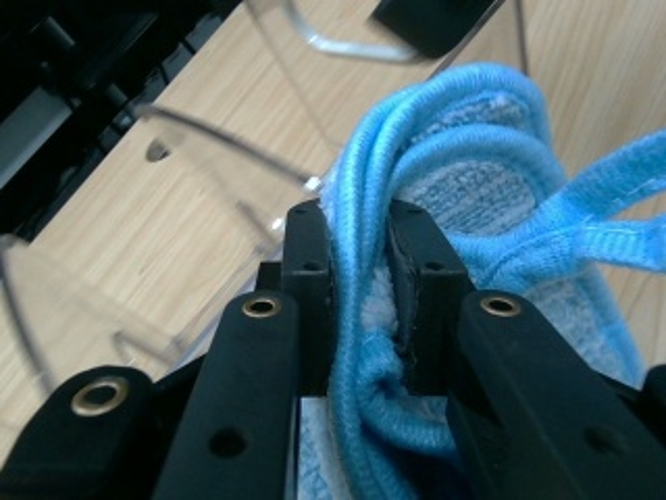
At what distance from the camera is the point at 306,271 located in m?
0.080

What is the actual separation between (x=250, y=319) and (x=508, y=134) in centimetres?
7.6

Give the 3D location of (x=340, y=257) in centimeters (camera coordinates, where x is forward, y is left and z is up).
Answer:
(9.4, -0.1, -0.2)

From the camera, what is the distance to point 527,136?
0.361ft

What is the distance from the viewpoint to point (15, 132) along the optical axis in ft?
5.443

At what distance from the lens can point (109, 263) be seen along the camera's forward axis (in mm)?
354

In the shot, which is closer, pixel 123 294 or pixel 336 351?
pixel 336 351

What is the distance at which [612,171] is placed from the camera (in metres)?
0.096

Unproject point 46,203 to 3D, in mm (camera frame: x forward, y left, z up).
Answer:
(1916, 1240, 203)

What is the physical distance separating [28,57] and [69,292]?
156.2 centimetres

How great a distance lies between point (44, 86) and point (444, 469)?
1.893m

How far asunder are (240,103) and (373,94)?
0.461 feet

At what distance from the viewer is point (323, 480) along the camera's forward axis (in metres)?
0.086

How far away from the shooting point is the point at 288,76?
0.405m

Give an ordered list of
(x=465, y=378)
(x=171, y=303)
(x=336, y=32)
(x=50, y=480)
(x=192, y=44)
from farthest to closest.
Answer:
1. (x=192, y=44)
2. (x=336, y=32)
3. (x=171, y=303)
4. (x=465, y=378)
5. (x=50, y=480)

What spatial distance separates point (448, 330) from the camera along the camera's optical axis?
80 millimetres

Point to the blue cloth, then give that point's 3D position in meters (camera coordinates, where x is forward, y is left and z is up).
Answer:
[465,198], at (0.114, -0.033, 0.013)

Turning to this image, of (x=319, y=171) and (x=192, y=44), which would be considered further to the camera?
(x=192, y=44)
